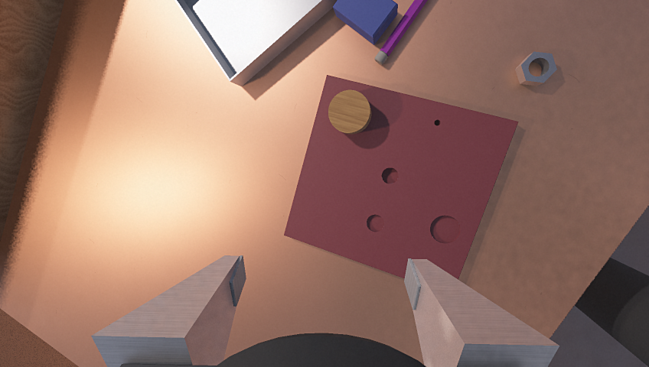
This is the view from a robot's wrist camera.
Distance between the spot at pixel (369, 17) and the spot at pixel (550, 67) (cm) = 17
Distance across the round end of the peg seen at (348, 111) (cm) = 4
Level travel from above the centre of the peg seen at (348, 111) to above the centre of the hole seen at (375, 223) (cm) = 12
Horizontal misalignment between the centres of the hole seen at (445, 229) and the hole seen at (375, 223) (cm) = 7
